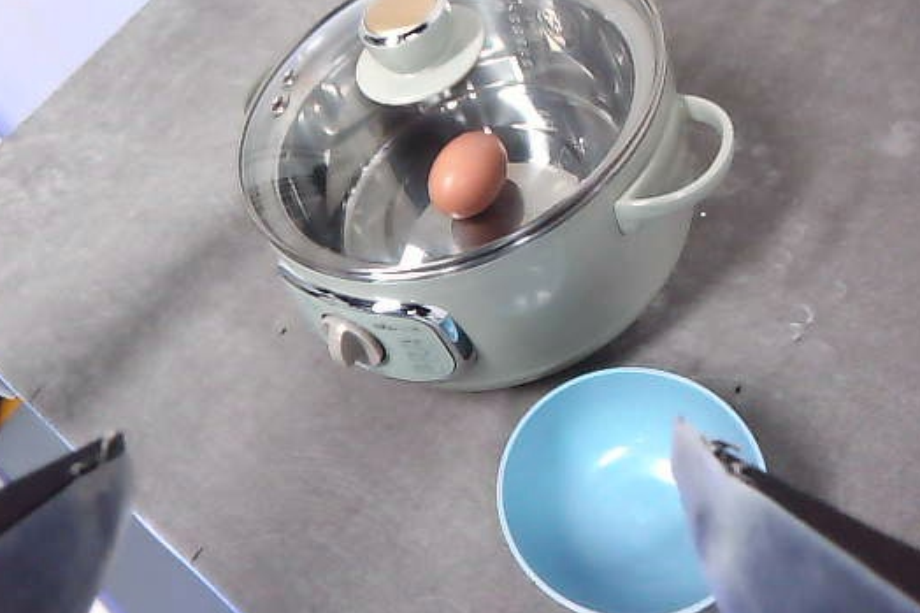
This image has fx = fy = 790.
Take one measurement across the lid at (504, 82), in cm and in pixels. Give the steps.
Actual size: about 23.6 cm
Endpoints: (251, 214), (652, 6)
Size in pixels = sqrt((652 - 251)^2 + (214 - 6)^2) = 452 px
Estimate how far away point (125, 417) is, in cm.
57.1
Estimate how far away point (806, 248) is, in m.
0.456
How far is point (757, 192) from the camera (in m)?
0.487
